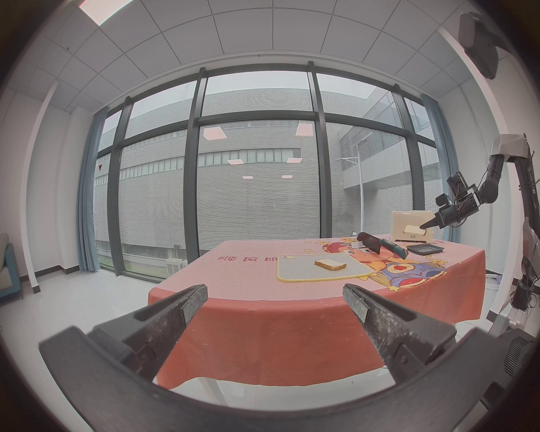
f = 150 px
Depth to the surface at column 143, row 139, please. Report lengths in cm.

146.6

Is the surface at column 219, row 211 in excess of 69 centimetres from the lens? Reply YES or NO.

YES

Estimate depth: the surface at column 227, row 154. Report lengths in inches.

61.4

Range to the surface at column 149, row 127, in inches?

58.0

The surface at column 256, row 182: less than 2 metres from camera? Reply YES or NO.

YES

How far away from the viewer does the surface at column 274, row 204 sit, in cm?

158.5

